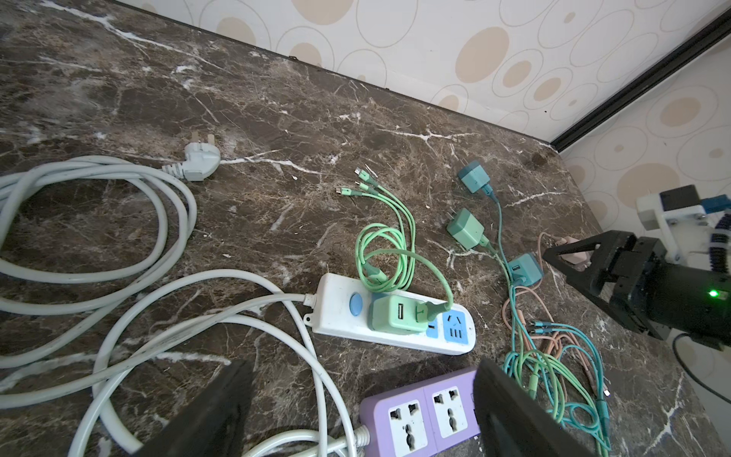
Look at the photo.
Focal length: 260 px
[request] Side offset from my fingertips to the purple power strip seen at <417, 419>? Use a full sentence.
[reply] The left/right gap between the gripper fingers and the purple power strip seen at <417, 419> measures 2.0 inches right.
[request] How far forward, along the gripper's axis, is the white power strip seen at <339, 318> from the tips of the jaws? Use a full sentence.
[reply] The approach-axis offset between the TCP and the white power strip seen at <339, 318> is 4.7 inches.
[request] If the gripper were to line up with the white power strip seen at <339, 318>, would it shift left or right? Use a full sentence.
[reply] With respect to the fingers, the white power strip seen at <339, 318> is located on the left.
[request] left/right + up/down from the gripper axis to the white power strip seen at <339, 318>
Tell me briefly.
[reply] Move 0.8 inches left and 3.6 inches down.
